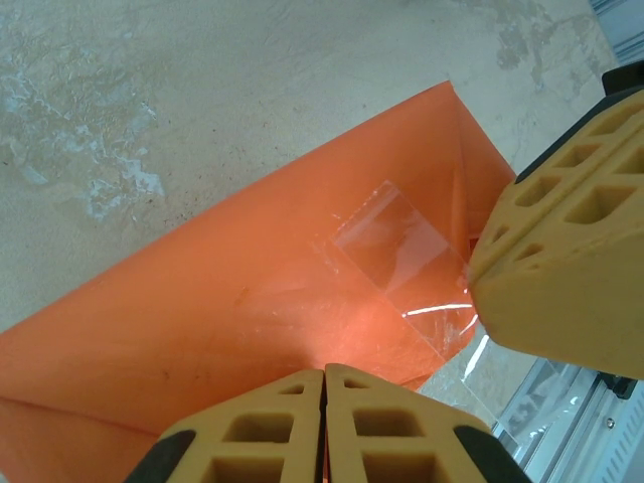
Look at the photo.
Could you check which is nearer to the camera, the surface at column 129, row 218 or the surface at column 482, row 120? surface at column 129, row 218
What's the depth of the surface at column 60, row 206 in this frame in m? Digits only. 0.205
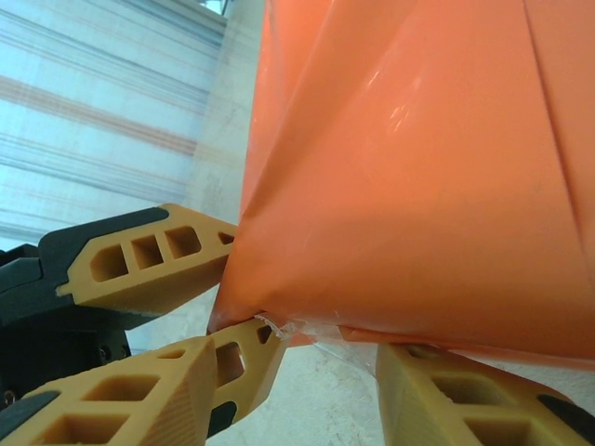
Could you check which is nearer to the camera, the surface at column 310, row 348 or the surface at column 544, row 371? surface at column 544, row 371
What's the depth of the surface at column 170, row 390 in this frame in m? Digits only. 0.066
